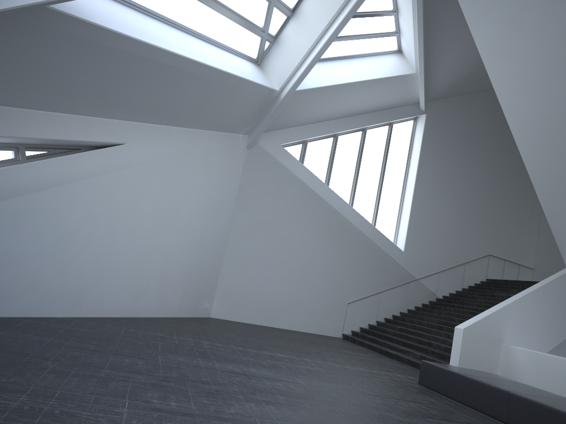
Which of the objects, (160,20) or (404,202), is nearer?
(160,20)

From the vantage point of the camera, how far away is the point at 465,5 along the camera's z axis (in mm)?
11528

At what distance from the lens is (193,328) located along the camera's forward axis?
11.5 metres

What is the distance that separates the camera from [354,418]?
5.86m

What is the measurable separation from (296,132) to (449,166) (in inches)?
306

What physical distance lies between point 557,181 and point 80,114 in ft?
38.4

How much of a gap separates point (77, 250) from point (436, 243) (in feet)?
50.0

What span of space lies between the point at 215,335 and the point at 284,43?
26.8 feet

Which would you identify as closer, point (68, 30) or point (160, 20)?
point (68, 30)

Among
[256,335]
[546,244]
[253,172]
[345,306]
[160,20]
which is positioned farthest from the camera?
[546,244]

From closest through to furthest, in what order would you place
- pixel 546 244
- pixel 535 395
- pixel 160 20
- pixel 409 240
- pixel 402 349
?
pixel 535 395 < pixel 160 20 < pixel 402 349 < pixel 409 240 < pixel 546 244

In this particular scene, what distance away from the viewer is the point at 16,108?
7.94 meters

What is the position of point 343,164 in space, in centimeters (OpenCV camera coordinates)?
(234, -183, 1894)

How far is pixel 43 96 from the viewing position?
8.12m

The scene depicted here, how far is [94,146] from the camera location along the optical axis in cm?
1011

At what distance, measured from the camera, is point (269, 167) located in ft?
54.4

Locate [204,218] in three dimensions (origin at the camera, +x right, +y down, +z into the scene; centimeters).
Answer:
(-225, 20, 1400)

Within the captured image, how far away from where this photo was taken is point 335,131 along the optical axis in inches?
710

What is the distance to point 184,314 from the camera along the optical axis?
1373 cm

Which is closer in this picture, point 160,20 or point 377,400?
point 377,400

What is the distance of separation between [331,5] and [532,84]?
5214mm

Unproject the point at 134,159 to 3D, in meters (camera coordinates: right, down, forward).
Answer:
(-3.20, -1.13, 10.59)

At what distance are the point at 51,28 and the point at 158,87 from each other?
3.23 m
